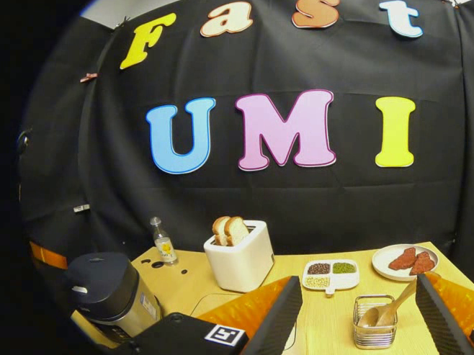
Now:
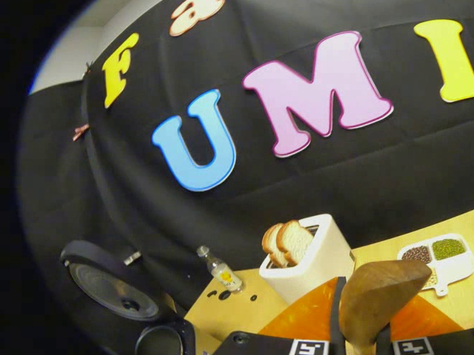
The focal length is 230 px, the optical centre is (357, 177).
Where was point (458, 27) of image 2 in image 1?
[412, 106]
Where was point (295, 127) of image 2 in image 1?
[261, 151]
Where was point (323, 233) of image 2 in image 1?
[257, 233]
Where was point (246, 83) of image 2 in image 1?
[238, 104]
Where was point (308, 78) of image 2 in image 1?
[283, 118]
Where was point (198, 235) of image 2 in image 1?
[151, 208]
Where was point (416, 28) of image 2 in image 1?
[378, 101]
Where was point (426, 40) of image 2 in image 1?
[381, 113]
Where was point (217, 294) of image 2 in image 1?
[151, 263]
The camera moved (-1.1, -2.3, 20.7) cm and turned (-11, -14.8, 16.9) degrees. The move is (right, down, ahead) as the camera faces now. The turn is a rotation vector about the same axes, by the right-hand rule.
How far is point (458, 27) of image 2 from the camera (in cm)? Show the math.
Same point in image 1: (412, 106)
Lens distortion: too large to triangulate
Depth by eye ≈ 56.4 cm
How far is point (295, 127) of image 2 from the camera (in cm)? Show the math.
Same point in image 1: (261, 151)
Lens distortion: too large to triangulate
Depth by eye ≈ 62.5 cm
